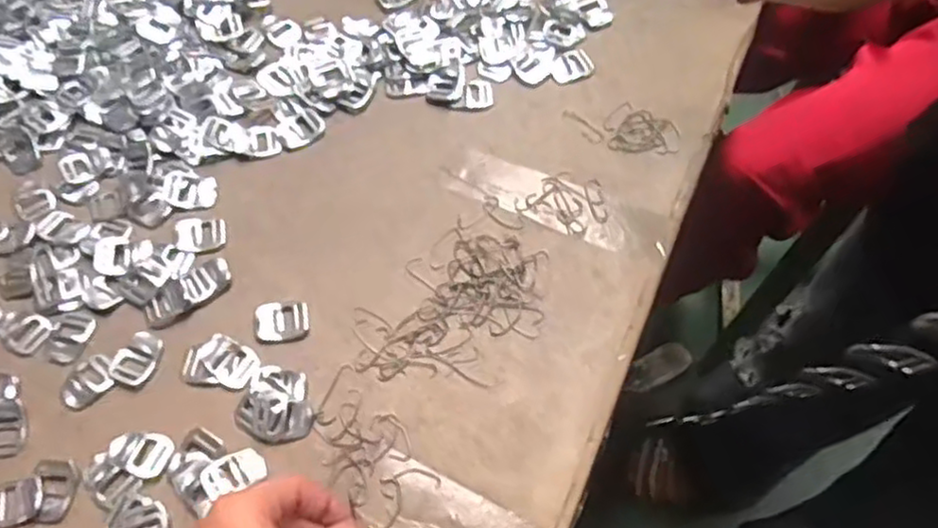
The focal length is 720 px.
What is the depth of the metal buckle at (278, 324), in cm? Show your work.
Endpoints: (254, 322), (310, 322)
Real size ~ 4.1 cm
Size in the image = 310 - 254 = 56 px
Depth = focal length * real size / size in the image = 720 * 4.1 / 56 = 52.7 cm
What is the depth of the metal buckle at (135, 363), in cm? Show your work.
Endpoints: (152, 333), (121, 385)
Real size ~ 4.3 cm
Size in the image = sqrt((152 - 121)**2 + (385 - 333)**2) = 61 px
Depth = focal length * real size / size in the image = 720 * 4.3 / 61 = 50.8 cm
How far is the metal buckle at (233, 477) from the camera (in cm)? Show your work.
Endpoints: (201, 485), (264, 460)
Real size ~ 4.5 cm
Size in the image = sqrt((264 - 201)**2 + (485 - 460)**2) = 68 px
Depth = focal length * real size / size in the image = 720 * 4.5 / 68 = 47.6 cm
